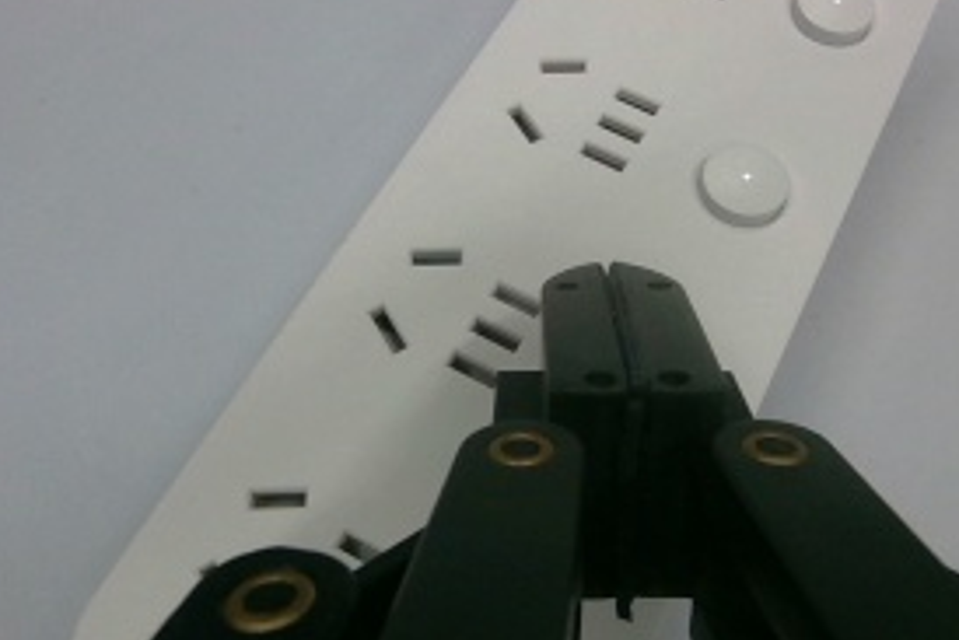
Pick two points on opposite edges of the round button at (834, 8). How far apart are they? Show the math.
Physical size: about 1.5 cm
Opposite edges: (792, 8), (873, 8)
Size in the image = 873 - 792 = 81 px
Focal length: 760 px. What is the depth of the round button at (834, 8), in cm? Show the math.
Distance from the camera = focal length * physical size / size in the image = 760 * 1.5 / 81 = 14.1 cm
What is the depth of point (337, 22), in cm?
17.7
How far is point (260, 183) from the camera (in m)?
0.160
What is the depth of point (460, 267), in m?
0.123
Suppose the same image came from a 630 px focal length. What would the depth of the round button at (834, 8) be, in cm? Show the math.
Distance from the camera = focal length * physical size / size in the image = 630 * 1.5 / 81 = 11.7 cm
